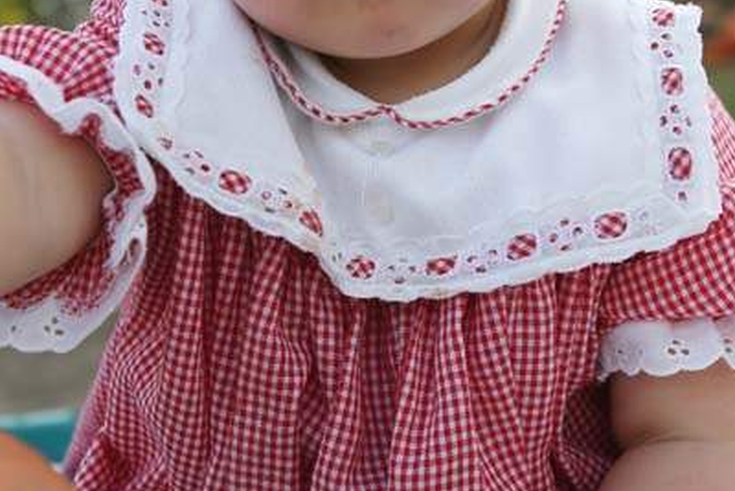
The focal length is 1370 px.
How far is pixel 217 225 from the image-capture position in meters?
1.04

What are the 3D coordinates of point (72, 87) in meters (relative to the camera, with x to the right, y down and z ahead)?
(-0.21, -0.11, 0.96)

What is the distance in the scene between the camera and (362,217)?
3.29 ft

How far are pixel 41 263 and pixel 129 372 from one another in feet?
0.70

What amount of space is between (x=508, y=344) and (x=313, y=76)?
25cm

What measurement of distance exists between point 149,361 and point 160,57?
0.24 m

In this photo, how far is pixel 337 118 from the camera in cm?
101

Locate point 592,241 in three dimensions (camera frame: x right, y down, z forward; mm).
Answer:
(161, -2, 988)

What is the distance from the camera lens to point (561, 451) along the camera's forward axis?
1076 mm

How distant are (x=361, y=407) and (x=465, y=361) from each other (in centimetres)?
9

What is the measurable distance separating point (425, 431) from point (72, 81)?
0.35 meters

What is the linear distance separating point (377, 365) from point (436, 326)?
6 centimetres

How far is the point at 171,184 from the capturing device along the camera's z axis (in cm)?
103

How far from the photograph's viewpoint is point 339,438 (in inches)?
40.0

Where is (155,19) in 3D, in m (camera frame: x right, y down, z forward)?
(-0.16, -0.17, 1.03)

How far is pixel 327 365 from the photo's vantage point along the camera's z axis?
3.38 feet

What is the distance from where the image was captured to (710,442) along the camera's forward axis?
3.39 ft

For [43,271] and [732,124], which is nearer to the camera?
[43,271]

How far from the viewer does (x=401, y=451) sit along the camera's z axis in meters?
0.99
